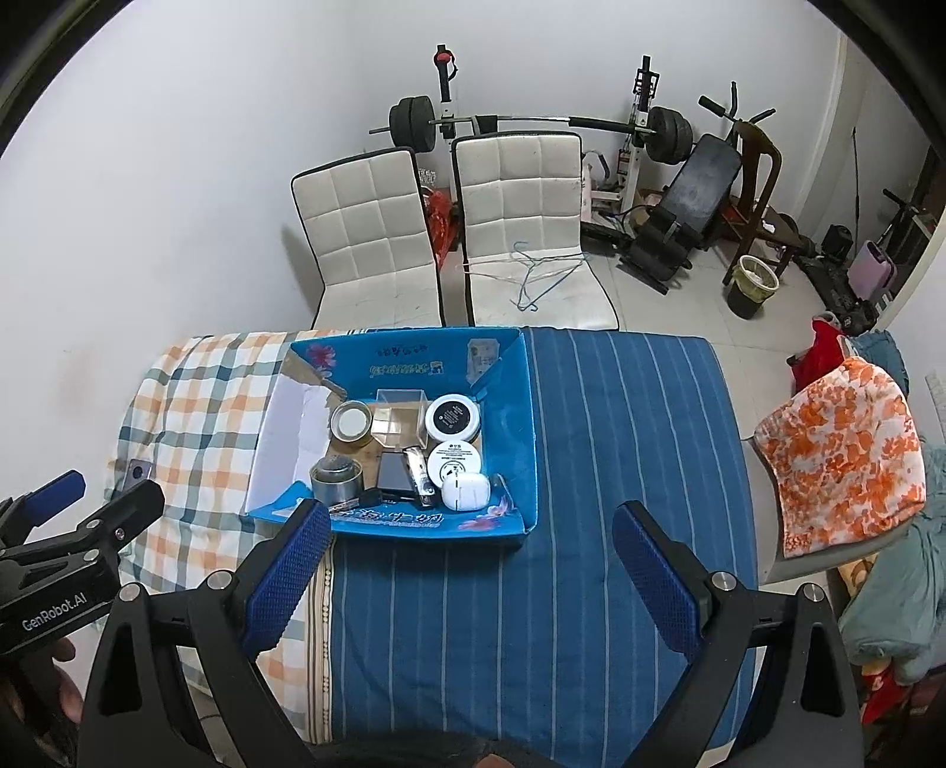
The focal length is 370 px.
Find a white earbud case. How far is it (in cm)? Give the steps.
Position in the image: (466, 492)
Edges: (441, 492), (491, 492)
Apparent span = 491 - 441 = 50 px
Real span ≈ 5.6 cm
Depth = focal length × real span / apparent span = 370 × 5.6 / 50 = 41.4 cm
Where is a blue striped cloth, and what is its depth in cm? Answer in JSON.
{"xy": [621, 443], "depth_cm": 47.4}
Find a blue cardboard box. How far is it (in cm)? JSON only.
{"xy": [515, 414], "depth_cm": 41.8}
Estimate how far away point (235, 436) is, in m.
0.531
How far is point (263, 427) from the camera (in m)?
0.413
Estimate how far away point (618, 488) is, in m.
0.445
